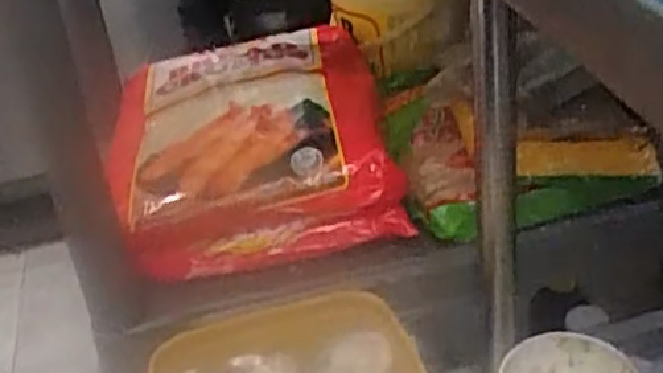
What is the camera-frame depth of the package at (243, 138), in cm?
91.5
